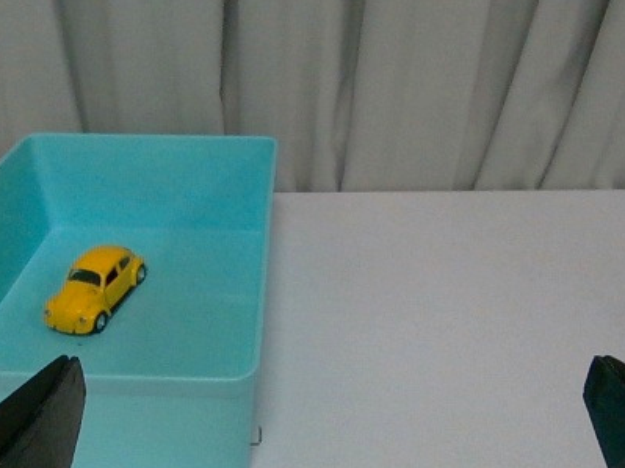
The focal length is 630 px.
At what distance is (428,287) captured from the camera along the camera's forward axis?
22.59 inches

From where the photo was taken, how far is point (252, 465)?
0.389m

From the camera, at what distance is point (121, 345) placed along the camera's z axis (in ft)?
1.545

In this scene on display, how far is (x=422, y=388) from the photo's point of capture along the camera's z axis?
0.455m

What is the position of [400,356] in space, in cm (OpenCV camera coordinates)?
(6.6, 9.3, 48.5)

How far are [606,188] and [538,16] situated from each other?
0.246 meters

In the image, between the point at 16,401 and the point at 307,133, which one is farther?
the point at 307,133

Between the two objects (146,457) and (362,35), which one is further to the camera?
(362,35)

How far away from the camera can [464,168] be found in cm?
67.1

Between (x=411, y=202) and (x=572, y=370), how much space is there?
0.280 meters

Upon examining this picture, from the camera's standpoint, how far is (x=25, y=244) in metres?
0.552

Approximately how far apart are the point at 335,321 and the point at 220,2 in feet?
0.968

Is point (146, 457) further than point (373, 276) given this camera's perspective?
No

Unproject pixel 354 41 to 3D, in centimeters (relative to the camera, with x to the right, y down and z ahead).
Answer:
(3.9, -18.0, 58.8)

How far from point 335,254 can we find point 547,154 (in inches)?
9.81

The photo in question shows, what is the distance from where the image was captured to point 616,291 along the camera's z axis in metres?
0.580

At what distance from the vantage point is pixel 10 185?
528mm
